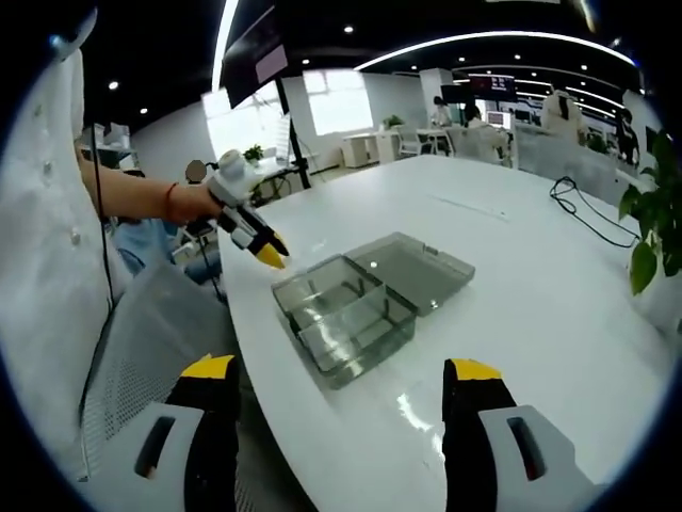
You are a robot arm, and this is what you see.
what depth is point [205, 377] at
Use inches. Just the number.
4.3
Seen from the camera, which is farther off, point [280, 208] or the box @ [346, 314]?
point [280, 208]
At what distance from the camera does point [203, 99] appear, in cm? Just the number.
315.8
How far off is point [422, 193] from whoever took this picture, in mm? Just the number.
622
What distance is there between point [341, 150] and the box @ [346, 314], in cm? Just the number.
543.2
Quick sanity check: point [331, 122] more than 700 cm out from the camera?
nope
